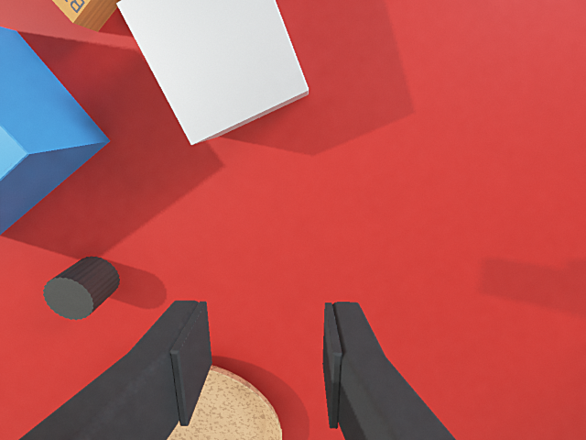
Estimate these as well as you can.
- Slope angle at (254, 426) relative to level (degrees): 0
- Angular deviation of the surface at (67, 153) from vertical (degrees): 0
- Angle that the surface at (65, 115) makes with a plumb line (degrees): 0
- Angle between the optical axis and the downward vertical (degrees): 21
